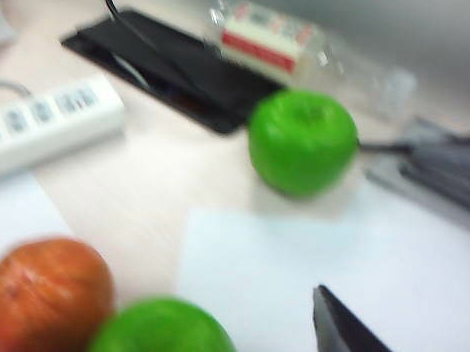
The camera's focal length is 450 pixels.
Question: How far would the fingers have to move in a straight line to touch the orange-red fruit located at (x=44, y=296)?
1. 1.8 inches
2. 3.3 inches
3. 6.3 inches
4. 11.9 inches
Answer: 3.

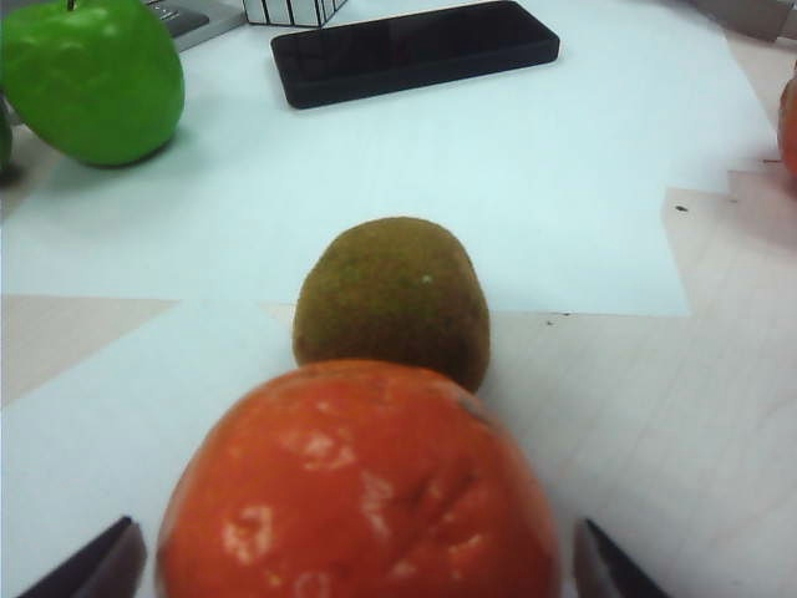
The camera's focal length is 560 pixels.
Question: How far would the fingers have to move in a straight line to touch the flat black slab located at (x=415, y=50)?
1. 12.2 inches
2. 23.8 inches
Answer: 1.

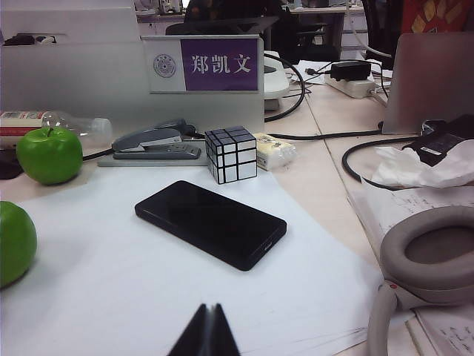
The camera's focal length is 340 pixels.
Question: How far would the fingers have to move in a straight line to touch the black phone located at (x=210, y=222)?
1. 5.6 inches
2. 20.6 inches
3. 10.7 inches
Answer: 3.

